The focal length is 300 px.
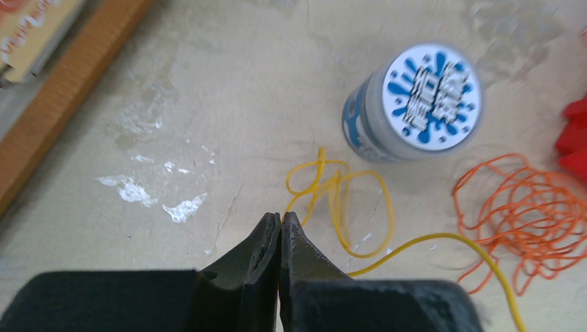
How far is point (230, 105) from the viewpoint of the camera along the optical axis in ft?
0.713

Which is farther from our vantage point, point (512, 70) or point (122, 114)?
point (512, 70)

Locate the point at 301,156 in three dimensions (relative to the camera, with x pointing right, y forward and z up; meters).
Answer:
(0.003, 0.223, 0.009)

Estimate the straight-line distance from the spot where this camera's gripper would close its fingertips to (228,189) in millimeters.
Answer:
80

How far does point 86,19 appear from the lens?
0.188 meters

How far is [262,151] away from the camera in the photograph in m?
0.219

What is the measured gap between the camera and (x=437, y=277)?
234 mm

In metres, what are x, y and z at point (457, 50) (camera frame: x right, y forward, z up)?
(0.131, 0.242, 0.097)

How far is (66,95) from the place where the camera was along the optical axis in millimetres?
181

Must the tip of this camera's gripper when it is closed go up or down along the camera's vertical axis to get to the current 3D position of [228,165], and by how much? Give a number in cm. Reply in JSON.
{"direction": "up", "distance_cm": 2.7}

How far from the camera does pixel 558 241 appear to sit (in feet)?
0.798

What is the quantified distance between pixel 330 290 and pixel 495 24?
0.302 metres

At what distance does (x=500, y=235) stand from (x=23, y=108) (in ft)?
1.150

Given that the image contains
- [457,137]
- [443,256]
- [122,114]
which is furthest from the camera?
[443,256]

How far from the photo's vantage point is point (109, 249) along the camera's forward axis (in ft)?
0.667

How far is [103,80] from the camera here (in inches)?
8.11

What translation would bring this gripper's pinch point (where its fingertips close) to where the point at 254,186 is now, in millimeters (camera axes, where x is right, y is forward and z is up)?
(-24, 69, 12)

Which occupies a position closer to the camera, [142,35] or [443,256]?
[142,35]

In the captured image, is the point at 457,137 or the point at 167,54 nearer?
the point at 457,137

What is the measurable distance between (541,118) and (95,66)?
1.117ft

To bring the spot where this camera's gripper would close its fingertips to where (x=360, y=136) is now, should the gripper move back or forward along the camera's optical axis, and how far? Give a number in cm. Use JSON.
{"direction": "forward", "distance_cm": 4.7}

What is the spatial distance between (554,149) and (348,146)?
0.594ft

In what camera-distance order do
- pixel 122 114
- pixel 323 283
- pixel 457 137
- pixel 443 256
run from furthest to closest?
pixel 443 256
pixel 122 114
pixel 457 137
pixel 323 283

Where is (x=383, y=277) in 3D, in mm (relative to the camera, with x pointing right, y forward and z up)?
(66, 228, -83)

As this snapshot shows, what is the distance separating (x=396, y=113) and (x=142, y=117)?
0.170m

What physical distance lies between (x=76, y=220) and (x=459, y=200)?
284 millimetres

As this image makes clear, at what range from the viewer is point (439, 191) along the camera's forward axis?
0.774ft
